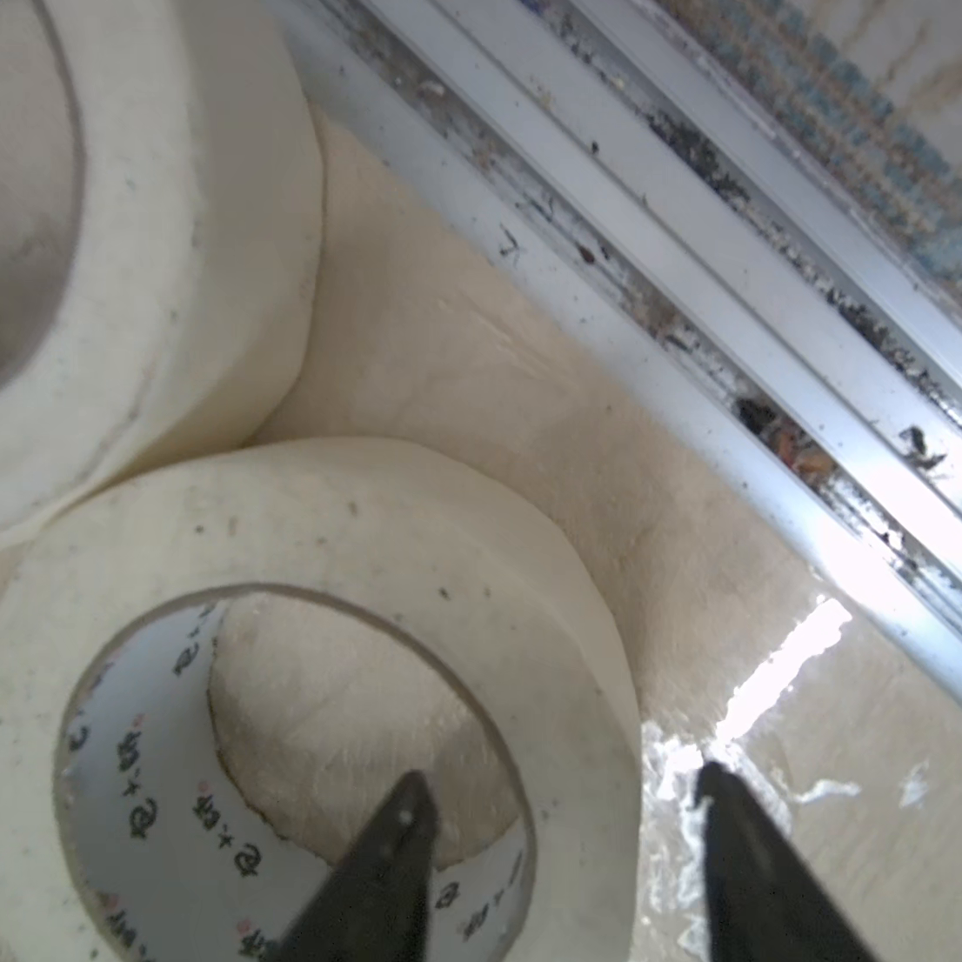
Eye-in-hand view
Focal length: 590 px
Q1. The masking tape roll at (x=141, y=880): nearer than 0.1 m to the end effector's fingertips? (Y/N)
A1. Y

